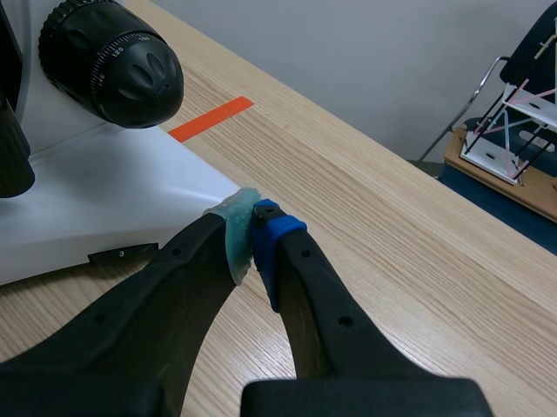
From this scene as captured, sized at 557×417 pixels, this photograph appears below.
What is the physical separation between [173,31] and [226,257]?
0.47 meters

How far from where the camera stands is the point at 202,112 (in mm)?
373

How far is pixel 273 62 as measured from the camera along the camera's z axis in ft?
3.65

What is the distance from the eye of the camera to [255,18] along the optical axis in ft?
3.30

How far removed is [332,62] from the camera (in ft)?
3.79

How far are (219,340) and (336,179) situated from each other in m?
0.19

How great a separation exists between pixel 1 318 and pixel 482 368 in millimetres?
327

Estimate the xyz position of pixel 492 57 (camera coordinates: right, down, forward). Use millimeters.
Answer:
(625, -449, 1010)

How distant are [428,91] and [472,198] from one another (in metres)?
0.43

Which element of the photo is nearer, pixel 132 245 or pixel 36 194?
pixel 36 194

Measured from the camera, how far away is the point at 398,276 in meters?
0.29

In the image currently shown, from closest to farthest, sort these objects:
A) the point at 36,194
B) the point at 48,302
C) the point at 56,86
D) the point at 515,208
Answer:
the point at 56,86, the point at 36,194, the point at 48,302, the point at 515,208

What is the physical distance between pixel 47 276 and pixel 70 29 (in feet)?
0.53

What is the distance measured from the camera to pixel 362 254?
0.29 m

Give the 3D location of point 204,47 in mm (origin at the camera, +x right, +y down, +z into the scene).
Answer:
(-109, -220, 466)

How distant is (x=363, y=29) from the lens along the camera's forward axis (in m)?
1.06

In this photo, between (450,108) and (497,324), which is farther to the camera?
(450,108)

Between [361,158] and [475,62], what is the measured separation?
2.995ft

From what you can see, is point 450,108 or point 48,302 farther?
point 450,108

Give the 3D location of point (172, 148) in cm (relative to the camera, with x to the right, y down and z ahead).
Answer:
(-8.0, -4.2, 24.6)

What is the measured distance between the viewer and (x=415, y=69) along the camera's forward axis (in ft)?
3.63

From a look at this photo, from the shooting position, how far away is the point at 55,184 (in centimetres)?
19.7

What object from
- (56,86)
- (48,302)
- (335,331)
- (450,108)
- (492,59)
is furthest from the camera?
(450,108)
